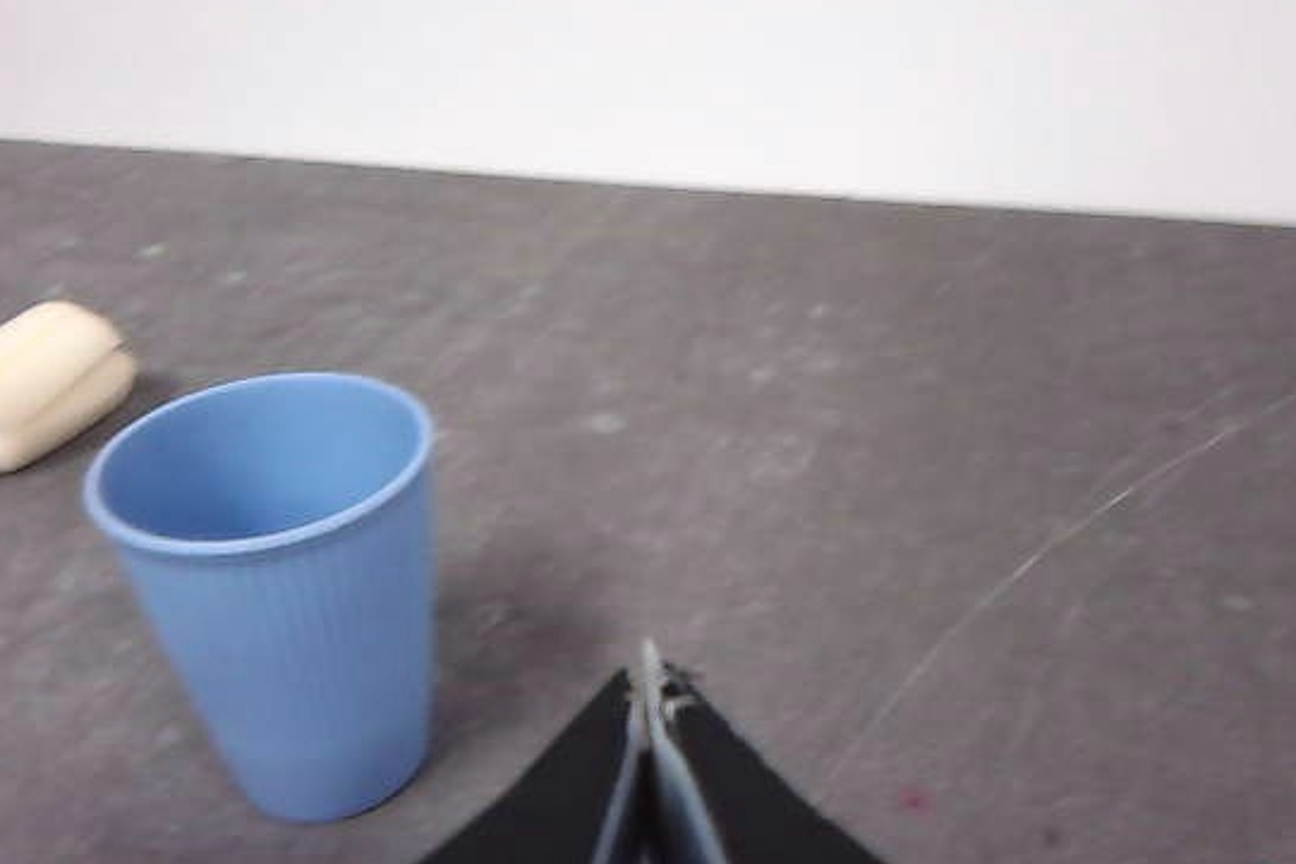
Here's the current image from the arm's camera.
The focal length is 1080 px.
**What's the z-distance of the cup from the camera (inches)? Reply in plain English.**
The depth is 10.0 in.

**Does the width of the cup exceed 4 in?**
Nope.

**Longest visible extent of the cup (inches)? Reply in plain English.**
4.8 in.

**How much distance separates the camera from the pale curved scratch (inches)? Reply in plain English.**
Depth: 15.9 in.

